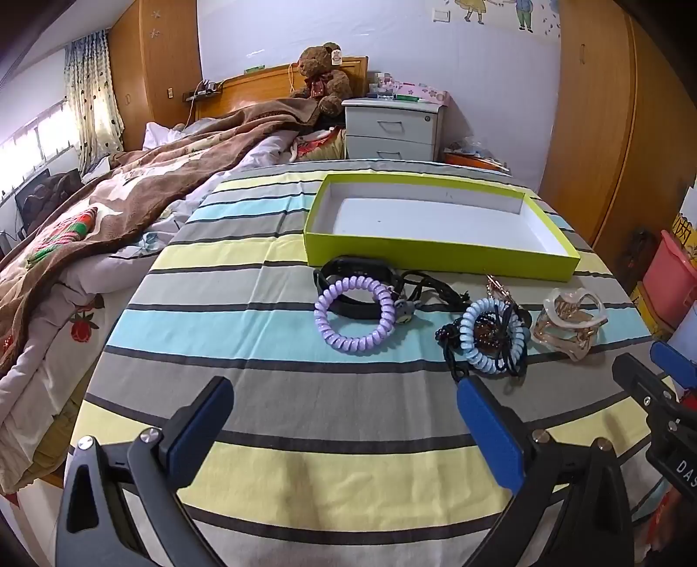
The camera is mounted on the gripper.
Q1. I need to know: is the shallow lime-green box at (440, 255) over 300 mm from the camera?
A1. No

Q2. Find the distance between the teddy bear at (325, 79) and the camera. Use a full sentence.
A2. As far as I can tell, the teddy bear at (325, 79) is 960 mm from the camera.

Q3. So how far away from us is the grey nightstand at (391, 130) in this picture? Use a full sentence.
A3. Relative to the camera, the grey nightstand at (391, 130) sits at a depth of 930 mm.

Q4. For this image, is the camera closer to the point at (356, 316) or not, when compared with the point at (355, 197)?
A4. Yes

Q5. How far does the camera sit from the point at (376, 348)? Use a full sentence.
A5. As far as I can tell, the point at (376, 348) is 173 mm from the camera.

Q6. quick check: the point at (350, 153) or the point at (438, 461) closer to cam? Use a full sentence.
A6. Comparing how far the point at (350, 153) and the point at (438, 461) are from the camera, the nearer is the point at (438, 461).

